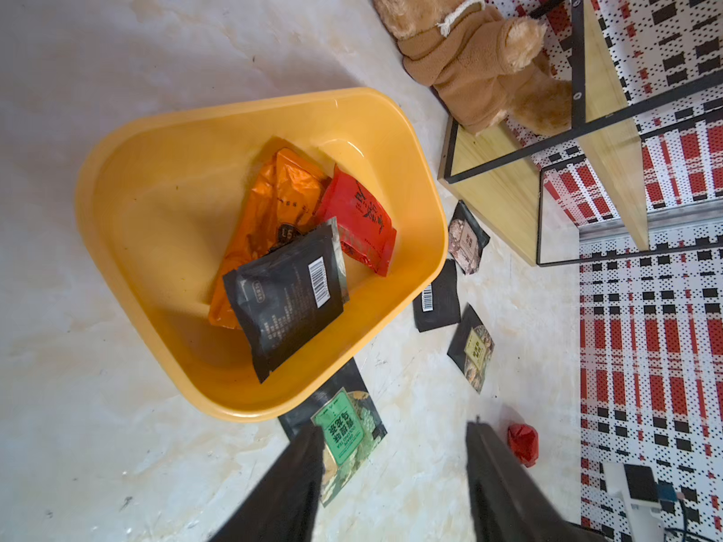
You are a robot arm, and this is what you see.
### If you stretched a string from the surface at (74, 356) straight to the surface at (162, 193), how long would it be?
about 10.0 cm

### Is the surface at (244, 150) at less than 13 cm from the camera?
no

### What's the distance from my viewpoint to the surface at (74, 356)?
about 18.7 cm

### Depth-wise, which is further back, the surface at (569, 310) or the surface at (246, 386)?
the surface at (569, 310)

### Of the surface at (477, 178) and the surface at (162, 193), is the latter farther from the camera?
no

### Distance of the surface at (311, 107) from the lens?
about 22.2 cm

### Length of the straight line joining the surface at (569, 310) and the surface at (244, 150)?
about 71.8 cm

